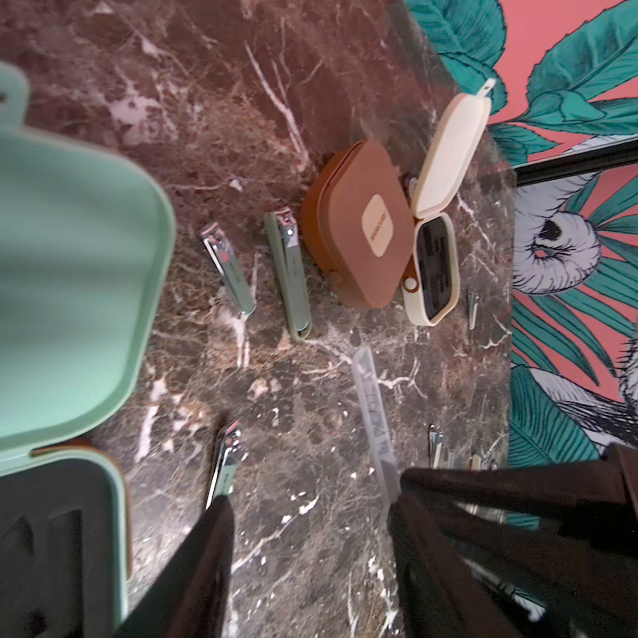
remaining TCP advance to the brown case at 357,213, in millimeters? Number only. 210
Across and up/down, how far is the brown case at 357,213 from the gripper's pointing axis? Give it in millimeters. 35 to the right and 26 up
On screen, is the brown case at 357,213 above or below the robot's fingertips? above
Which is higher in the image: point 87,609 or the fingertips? the fingertips
